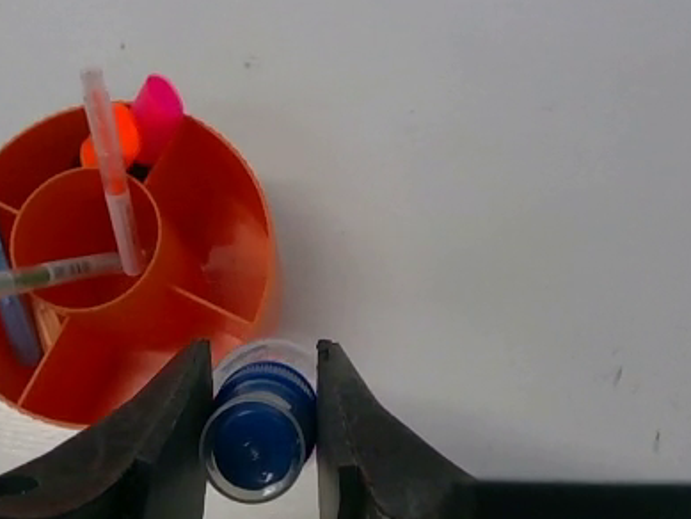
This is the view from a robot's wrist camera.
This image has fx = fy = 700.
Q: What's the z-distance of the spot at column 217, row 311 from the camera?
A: 11.1 in
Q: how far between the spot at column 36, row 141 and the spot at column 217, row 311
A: 4.9 in
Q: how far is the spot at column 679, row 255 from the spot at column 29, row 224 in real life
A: 13.2 in
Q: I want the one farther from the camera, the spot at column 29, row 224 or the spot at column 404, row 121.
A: the spot at column 404, row 121
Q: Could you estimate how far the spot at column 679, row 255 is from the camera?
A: 15.7 in
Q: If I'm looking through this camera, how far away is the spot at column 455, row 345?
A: 15.0 in
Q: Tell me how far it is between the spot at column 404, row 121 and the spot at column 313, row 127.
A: 2.1 in
